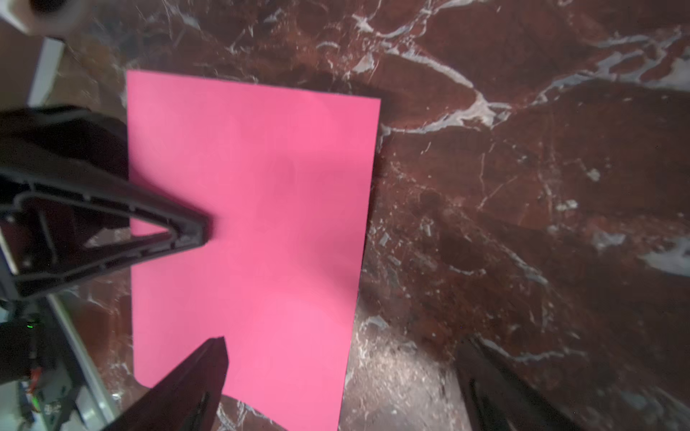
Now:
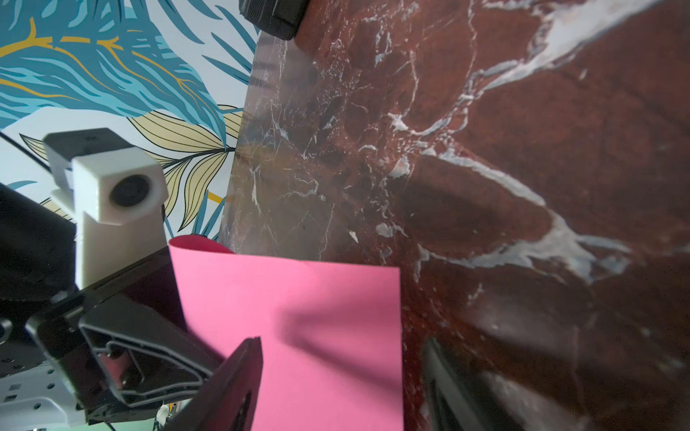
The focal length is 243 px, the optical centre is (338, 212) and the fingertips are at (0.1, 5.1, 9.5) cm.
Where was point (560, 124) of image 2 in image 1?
[484, 37]
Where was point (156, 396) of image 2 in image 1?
[82, 276]
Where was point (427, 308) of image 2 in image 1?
[387, 169]
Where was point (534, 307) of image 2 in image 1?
[463, 148]
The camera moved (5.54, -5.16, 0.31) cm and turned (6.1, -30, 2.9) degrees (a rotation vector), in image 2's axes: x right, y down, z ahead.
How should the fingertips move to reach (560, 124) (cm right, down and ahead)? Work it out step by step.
In image 1: (484, 37)
Lens distortion: small
Without the rotation = (484, 37) rotated by (-6.1, 30, -2.9) degrees = (717, -41)
Disparity in y = -41 - 124 = -165 px
Pixels from centre = -41 - 212 = -253 px
Depth = (focal length * move down - pixels from centre * move ahead) / disparity = (243 * (-5.16) - (-253) * 0.31) / (-165) = (-1253.88 - (-78.43)) / (-165) = -1175.45 / (-165) = 7.1 cm
Right of the camera: about 6.5 cm
Down from the camera: about -2.4 cm
From the fingertips = (right, down, depth) - fingertips = (6.5, -2.4, 7.1) - (0.1, 5.1, 9.5) = (6.4, -7.5, -2.4) cm
Between the fingers? no
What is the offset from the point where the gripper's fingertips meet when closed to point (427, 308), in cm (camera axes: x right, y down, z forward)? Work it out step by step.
In image 1: (387, 169)
Lens distortion: small, but non-square pixels can throw off triangulation
Depth: about 10.6 cm
Right of the camera: about 3.9 cm
Down from the camera: about 3.9 cm
From the fingertips = (right, down, depth) - fingertips = (3.9, 3.9, 10.6) - (0.1, 5.1, 9.5) = (3.8, -1.2, 1.1) cm
Between the fingers? no
